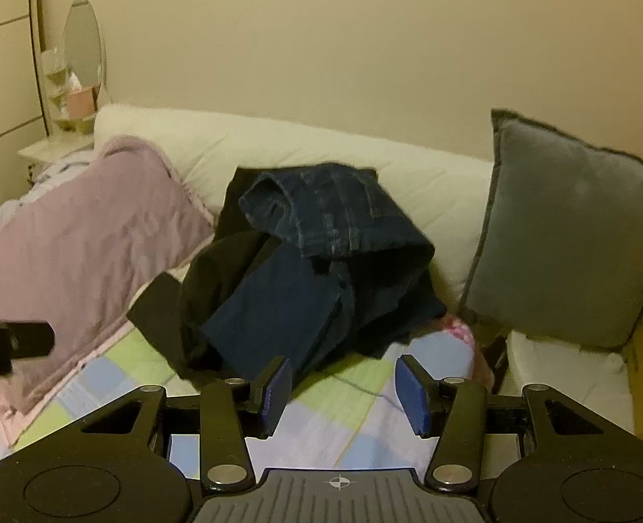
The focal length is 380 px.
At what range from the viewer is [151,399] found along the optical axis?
0.08 metres

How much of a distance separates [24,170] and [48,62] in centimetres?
55.7

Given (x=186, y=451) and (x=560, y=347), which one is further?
(x=560, y=347)

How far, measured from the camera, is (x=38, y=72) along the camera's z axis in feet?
4.99

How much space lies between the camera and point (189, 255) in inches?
35.63

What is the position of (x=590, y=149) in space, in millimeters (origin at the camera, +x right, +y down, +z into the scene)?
(434, -186, 501)

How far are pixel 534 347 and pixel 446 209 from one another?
325mm

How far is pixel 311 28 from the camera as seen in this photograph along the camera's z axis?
84.3cm

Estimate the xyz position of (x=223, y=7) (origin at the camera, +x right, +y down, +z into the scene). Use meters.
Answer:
(-0.287, -0.728, 0.919)

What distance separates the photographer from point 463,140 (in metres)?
0.81

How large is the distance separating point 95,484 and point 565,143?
26.43 inches

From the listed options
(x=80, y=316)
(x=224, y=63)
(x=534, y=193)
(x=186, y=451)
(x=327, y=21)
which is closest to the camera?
(x=186, y=451)

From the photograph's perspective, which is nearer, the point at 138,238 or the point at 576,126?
the point at 576,126

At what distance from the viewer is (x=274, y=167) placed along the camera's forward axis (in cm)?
87.7

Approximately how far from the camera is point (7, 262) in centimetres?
63.3

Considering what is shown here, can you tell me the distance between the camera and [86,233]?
0.76 metres

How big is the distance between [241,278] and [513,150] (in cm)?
53.0

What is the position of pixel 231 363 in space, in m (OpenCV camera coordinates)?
(-0.150, 0.166, 0.616)

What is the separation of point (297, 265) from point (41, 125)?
6.564 feet

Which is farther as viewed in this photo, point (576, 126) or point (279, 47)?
point (279, 47)

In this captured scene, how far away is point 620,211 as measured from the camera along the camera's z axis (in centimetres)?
50.9

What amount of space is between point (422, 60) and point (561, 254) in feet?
1.66

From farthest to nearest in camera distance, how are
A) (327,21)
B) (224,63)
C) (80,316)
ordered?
1. (224,63)
2. (327,21)
3. (80,316)
